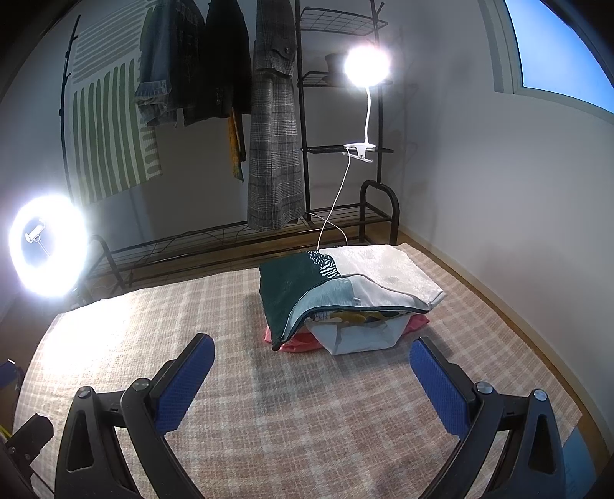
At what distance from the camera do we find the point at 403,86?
100.9 cm

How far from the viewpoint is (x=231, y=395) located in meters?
0.296

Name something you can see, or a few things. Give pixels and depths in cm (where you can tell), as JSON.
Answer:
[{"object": "lit ring light", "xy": [48, 245]}, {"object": "checked beige blanket", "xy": [268, 402], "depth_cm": 29.4}, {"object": "white wall", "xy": [517, 230]}, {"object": "black rack", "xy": [327, 149]}, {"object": "clip lamp", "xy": [366, 65], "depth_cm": 49.3}]

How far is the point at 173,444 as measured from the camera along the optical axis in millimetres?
218

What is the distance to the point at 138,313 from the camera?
419 mm

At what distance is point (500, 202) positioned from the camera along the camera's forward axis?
2.397ft

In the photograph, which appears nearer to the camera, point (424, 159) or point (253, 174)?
point (253, 174)

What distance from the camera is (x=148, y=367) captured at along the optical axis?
1.035 feet

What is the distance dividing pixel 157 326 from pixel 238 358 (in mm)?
195

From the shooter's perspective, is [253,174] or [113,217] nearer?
[253,174]

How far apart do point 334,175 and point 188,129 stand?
1006mm

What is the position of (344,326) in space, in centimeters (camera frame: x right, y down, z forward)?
(5.0, 9.2, 33.5)

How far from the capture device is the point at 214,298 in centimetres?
46.7

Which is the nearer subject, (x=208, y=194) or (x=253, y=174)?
(x=253, y=174)

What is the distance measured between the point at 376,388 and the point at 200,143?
60.92 inches

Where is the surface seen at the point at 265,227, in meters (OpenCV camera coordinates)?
(-0.140, -0.115, 0.737)

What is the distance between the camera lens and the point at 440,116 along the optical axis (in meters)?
0.882

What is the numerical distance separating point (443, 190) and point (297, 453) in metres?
1.247
